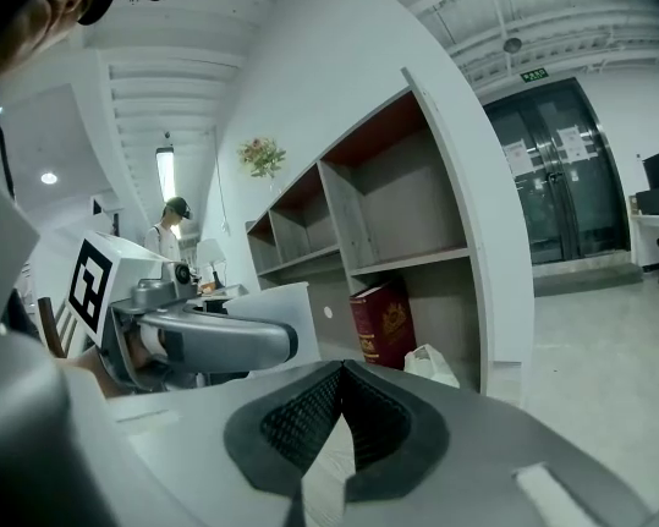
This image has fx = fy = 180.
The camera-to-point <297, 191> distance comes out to 57cm.
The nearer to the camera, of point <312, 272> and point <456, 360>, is point <456, 360>.
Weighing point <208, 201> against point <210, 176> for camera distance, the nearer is point <210, 176>.
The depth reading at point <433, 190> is 36cm.
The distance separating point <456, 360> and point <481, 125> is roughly 53cm.
